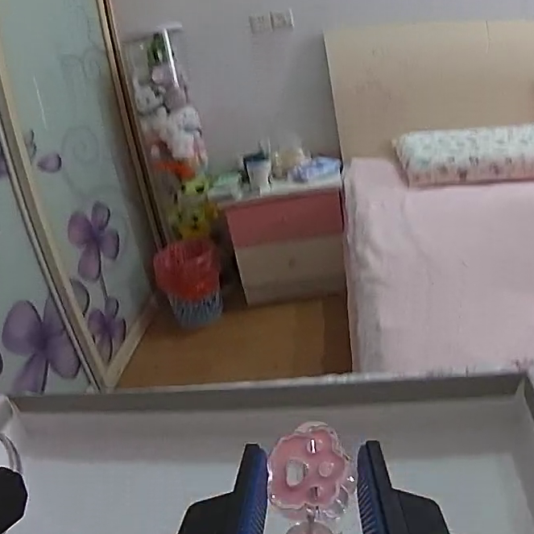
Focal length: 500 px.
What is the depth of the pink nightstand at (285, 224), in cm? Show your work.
Real size: about 45.4 cm
Edges: (280, 184), (295, 298)
Size in pixels = sqrt((295 - 280)^2 + (298 - 184)^2) = 115 px
Depth = focal length * real size / size in pixels = 500 * 45.4 / 115 = 197.4 cm
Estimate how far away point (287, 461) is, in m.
0.125
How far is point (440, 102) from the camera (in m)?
1.820
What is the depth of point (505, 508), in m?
0.207
